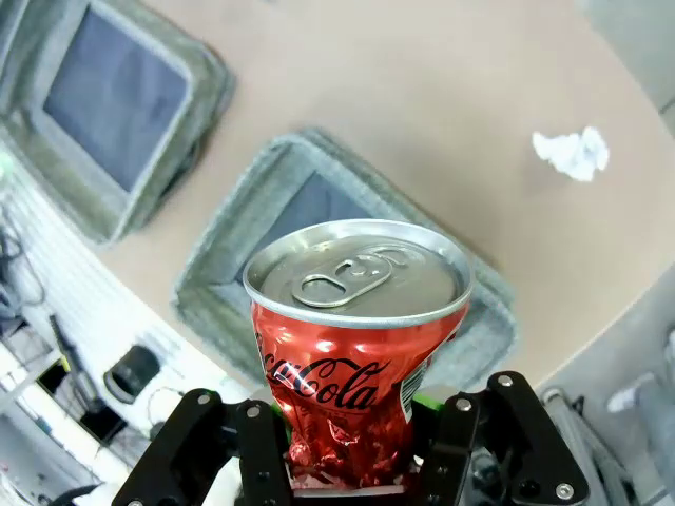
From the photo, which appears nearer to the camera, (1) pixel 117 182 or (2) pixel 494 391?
(2) pixel 494 391

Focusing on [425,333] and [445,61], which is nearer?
[425,333]

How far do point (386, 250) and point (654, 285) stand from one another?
389mm

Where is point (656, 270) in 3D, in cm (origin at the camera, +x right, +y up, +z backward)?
(35.8, -0.8, -32.1)

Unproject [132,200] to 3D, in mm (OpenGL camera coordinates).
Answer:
(-195, 60, -338)

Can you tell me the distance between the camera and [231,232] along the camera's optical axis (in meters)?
0.384

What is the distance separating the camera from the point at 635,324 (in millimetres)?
345

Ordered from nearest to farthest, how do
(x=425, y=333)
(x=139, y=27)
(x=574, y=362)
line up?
(x=425, y=333) → (x=139, y=27) → (x=574, y=362)

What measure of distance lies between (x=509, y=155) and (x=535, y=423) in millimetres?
295

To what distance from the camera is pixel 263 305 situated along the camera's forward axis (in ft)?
0.355

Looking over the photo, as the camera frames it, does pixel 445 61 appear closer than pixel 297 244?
No

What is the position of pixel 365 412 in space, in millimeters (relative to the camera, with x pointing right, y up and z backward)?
(9, -42, -103)

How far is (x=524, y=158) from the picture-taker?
1.056ft

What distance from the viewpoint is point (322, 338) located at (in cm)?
10.0

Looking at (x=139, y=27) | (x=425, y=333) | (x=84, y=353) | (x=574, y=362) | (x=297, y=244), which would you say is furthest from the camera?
(x=84, y=353)

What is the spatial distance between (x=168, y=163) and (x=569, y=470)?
377mm

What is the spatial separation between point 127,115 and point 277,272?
0.367 meters

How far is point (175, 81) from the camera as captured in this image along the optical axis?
352mm

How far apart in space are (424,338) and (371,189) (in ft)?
0.844

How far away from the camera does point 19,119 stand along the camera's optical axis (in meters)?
0.349

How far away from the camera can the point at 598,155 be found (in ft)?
0.995

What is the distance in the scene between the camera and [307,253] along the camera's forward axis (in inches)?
5.56

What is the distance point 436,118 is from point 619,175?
198mm
